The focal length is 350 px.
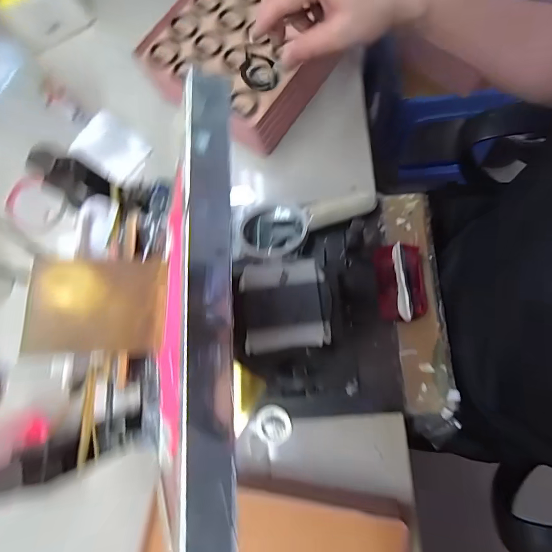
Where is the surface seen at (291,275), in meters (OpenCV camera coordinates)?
(0.018, -0.002, 0.346)

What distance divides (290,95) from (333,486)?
0.467 meters

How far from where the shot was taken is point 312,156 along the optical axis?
1.467 ft

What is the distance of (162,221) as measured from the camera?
0.985 feet

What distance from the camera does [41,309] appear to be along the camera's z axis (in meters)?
0.262

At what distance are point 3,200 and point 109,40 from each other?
0.915 feet

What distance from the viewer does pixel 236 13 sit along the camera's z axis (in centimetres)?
42.3

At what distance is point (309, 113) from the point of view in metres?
0.455

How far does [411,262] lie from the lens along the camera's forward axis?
0.388 meters

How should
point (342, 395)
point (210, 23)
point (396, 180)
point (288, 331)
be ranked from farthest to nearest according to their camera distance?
1. point (396, 180)
2. point (210, 23)
3. point (342, 395)
4. point (288, 331)

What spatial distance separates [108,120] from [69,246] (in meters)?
0.168

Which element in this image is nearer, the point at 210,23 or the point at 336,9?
the point at 336,9

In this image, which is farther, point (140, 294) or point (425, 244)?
point (425, 244)

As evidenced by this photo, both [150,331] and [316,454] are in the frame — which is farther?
[316,454]

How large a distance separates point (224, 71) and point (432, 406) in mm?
451

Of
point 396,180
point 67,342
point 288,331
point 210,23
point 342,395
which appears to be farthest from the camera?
point 396,180

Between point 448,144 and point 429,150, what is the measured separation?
0.056m

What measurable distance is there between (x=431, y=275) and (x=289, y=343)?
18.9 cm

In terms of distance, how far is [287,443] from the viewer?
39.7 centimetres

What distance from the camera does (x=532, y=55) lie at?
0.302m

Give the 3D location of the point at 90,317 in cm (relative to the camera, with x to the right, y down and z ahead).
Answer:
(-12.5, 2.7, 27.1)

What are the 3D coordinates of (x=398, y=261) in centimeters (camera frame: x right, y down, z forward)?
(13.8, -1.6, 37.4)

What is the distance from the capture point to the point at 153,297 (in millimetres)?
288
